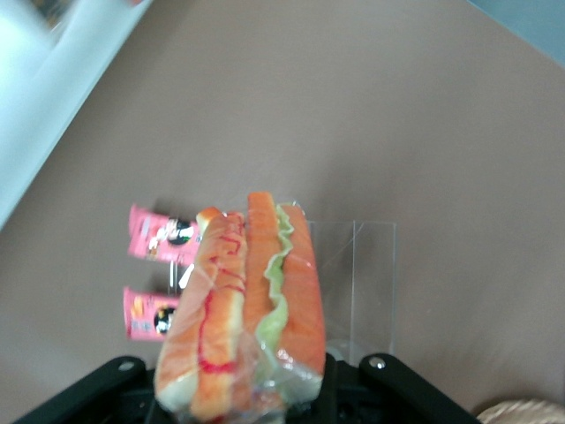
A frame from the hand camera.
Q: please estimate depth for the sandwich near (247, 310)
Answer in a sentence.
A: The camera is 0.097 meters from the sandwich near (247, 310).
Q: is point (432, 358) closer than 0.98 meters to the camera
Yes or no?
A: Yes.
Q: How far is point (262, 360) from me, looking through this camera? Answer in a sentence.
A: It's 0.085 meters away.
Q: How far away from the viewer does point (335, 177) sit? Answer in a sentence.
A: I'd say 0.451 meters.
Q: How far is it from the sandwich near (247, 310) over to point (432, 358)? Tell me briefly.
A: Straight line: 0.439 meters.
